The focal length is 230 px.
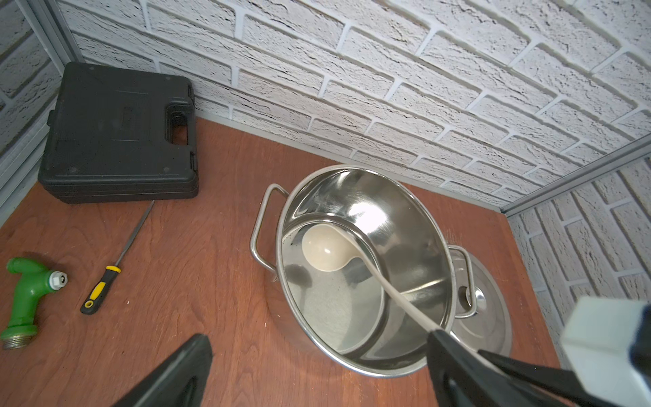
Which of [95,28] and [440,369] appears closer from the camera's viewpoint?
[440,369]

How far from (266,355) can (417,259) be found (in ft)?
0.929

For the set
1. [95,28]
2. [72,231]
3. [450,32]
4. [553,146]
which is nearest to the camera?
[72,231]

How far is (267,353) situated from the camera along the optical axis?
14.07 inches

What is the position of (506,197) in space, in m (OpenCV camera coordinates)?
(0.577, -0.034, 0.708)

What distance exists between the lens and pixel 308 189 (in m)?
0.336

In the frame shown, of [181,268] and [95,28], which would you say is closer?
[181,268]

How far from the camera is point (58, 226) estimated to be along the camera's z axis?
338mm

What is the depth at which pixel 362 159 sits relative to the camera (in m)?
0.619

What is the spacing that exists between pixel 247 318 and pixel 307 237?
6.48 inches

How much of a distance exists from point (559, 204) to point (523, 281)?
9.08 inches

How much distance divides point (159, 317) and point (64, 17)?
505 mm

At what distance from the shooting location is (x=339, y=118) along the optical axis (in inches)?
20.61

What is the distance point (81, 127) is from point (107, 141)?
0.040m

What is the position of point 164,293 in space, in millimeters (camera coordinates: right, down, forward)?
(-237, 120, 346)

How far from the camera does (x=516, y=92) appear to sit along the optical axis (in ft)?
1.476

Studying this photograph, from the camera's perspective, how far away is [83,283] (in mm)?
320

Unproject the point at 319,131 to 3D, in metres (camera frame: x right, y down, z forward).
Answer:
(-0.004, -0.177, 0.554)

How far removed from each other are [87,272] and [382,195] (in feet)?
1.501

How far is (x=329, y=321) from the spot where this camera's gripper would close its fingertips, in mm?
332

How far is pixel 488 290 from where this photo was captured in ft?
1.809

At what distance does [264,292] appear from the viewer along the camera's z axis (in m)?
0.392

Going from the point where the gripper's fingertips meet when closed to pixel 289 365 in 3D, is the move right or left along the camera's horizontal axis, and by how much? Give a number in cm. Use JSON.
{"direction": "left", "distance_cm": 5.0}

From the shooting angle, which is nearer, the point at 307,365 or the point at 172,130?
the point at 307,365

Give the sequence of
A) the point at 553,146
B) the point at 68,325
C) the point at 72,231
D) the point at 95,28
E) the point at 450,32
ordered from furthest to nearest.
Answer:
the point at 553,146 > the point at 95,28 > the point at 450,32 > the point at 72,231 > the point at 68,325

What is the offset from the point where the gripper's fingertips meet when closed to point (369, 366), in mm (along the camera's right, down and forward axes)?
(52, 108, 150)

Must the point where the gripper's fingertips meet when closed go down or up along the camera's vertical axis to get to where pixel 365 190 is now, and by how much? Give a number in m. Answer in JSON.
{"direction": "up", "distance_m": 0.081}
